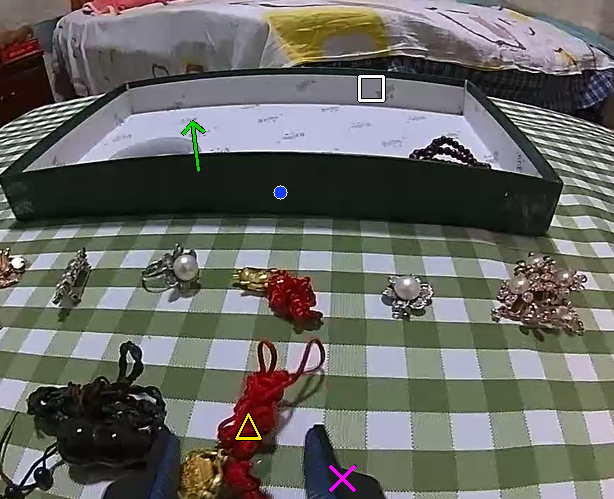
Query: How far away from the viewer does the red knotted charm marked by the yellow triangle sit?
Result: 5 inches
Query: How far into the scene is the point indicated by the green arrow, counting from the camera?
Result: 14 inches
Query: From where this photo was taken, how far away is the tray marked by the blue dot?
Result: 9 inches
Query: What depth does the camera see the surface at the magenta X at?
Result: 4 inches
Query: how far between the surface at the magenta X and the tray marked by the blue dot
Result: 6 inches
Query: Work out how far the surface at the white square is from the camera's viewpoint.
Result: 15 inches
